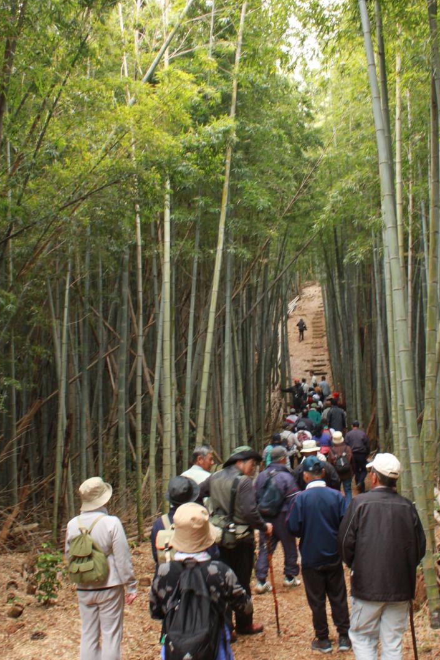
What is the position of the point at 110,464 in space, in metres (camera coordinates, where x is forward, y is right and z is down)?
(8.18, -1.30, 1.61)

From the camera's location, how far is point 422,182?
7.19 metres

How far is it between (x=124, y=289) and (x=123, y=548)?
412 cm

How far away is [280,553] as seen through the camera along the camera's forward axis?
661 centimetres

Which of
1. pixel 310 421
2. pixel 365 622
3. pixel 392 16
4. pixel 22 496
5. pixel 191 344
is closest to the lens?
pixel 365 622

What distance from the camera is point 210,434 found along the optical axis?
9669mm

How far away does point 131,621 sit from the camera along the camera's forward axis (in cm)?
445

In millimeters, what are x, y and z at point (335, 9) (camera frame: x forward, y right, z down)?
(4624, 769, -2118)

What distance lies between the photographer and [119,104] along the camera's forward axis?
635cm

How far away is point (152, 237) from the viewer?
789 centimetres

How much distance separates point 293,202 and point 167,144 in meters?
3.78

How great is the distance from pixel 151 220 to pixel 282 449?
2675mm

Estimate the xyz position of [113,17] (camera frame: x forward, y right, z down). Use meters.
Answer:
(7.37, -1.10, -3.24)

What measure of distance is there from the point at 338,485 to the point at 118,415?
3.00m

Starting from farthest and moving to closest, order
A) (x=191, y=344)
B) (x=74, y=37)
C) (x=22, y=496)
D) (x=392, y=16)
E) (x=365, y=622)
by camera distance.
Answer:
(x=191, y=344), (x=22, y=496), (x=74, y=37), (x=392, y=16), (x=365, y=622)

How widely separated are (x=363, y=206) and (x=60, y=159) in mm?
4405

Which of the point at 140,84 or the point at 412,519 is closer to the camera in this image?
the point at 412,519

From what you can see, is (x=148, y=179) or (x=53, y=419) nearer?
(x=148, y=179)

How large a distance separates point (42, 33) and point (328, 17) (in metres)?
2.00

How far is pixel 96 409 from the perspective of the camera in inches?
331

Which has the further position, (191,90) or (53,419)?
(53,419)

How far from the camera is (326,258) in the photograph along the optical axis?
474 inches

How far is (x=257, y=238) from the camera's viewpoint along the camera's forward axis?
390 inches
